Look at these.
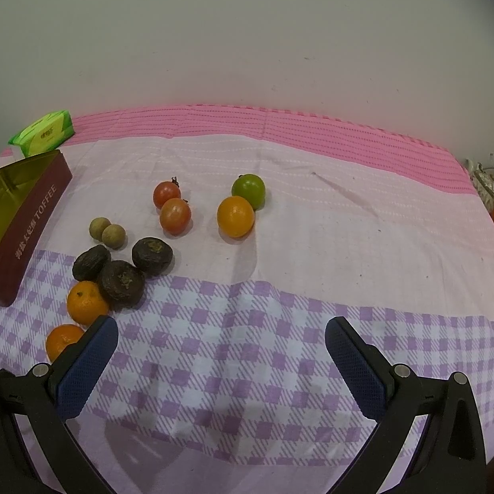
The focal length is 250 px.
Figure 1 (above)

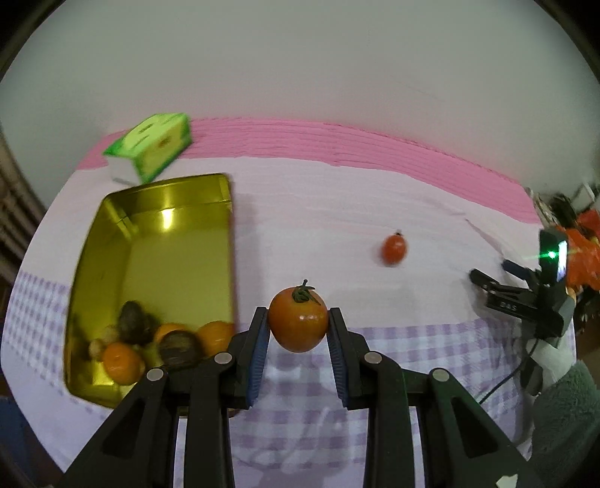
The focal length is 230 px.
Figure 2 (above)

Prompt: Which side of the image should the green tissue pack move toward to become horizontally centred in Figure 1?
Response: right

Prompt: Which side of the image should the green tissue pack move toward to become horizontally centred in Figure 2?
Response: right

